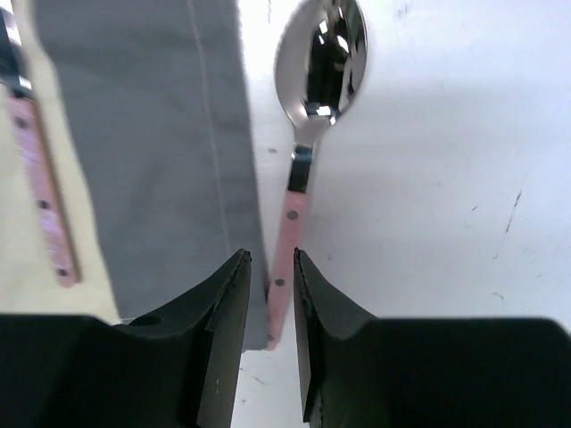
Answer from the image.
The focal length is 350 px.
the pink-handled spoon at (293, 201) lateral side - right
